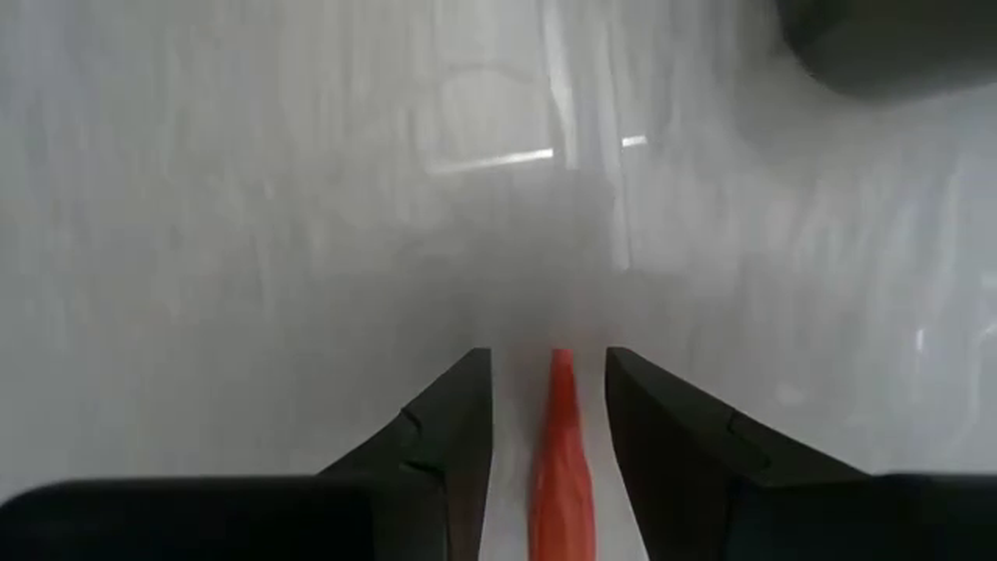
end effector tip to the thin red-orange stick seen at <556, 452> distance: 2.1 centimetres
